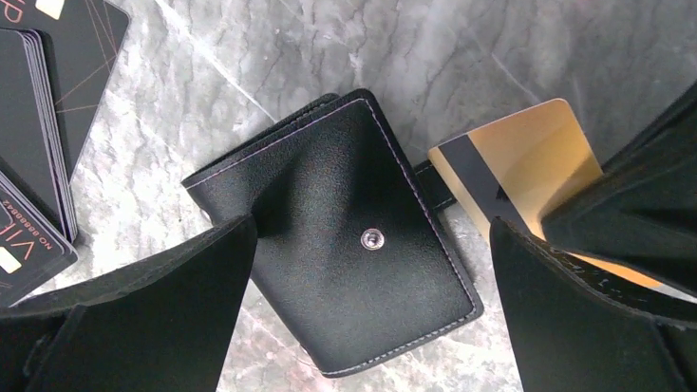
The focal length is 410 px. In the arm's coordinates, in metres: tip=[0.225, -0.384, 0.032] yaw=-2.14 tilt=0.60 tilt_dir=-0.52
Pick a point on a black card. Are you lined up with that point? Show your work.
Black card: at (38, 2)
Spot straight below the gripper: (372, 221)
Offset right in the image ~ -0.120 m
Offset up in the image ~ 0.076 m
Image right, in the arm's axes = (cos(yaw), sin(yaw)) = (cos(-2.14), sin(-2.14)) = (-0.539, -0.842)
Image up, in the arm's axes = (-sin(yaw), cos(yaw)) = (0.842, -0.539)
Move = offset right * image right + offset up * image up = -0.120 * (-0.539, -0.842) + 0.076 * (0.842, -0.539) = (0.129, 0.060) m
Target = tip + move = (0.225, -0.384) + (0.129, 0.060) = (0.354, -0.324) m
Distance to move = sqrt(0.129**2 + 0.060**2) = 0.142 m
Lined up (within 0.02 m)? 0.142 >= 0.02, so no
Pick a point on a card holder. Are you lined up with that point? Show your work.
Card holder: at (360, 275)
Spot straight below the gripper: (372, 221)
Offset right in the image ~ -0.005 m
Offset up in the image ~ -0.023 m
Image right, in the arm's axes = (cos(yaw), sin(yaw)) = (cos(-2.14), sin(-2.14)) = (-0.539, -0.842)
Image up, in the arm's axes = (-sin(yaw), cos(yaw)) = (0.842, -0.539)
Move = offset right * image right + offset up * image up = -0.005 * (-0.539, -0.842) + (-0.023) * (0.842, -0.539) = (-0.017, 0.017) m
Target = tip + move = (0.225, -0.384) + (-0.017, 0.017) = (0.208, -0.367) m
Distance to move = sqrt((-0.017)**2 + 0.017**2) = 0.024 m
Lined up (within 0.02 m)? 0.024 >= 0.02, so no
